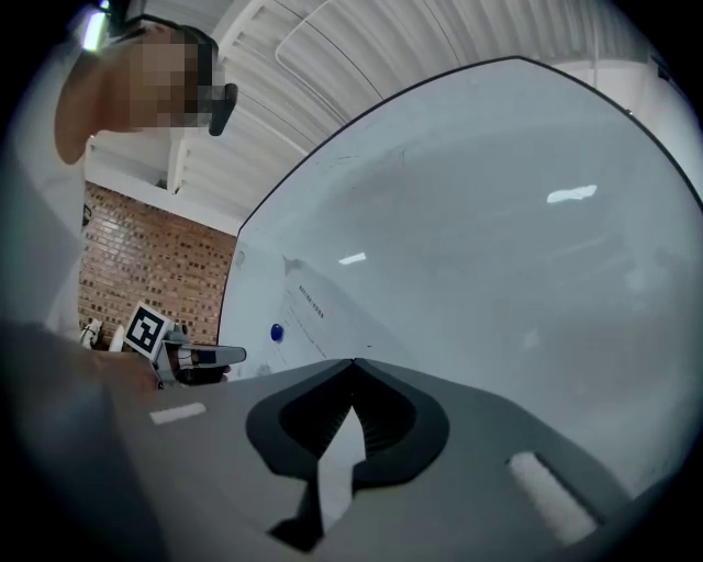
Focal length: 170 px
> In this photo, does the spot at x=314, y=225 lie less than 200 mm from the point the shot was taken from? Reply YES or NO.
NO
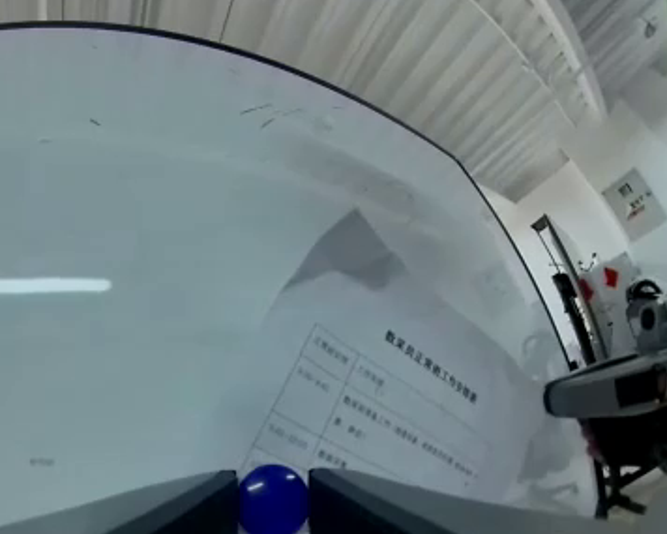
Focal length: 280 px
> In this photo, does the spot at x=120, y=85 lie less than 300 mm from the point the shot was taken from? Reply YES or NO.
YES
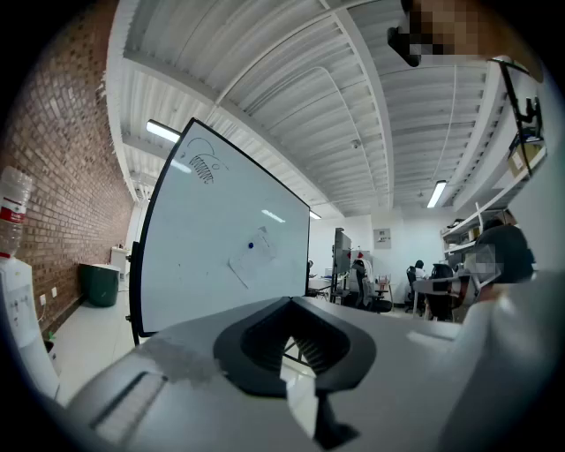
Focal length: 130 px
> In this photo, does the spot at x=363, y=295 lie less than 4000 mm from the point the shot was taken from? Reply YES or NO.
YES
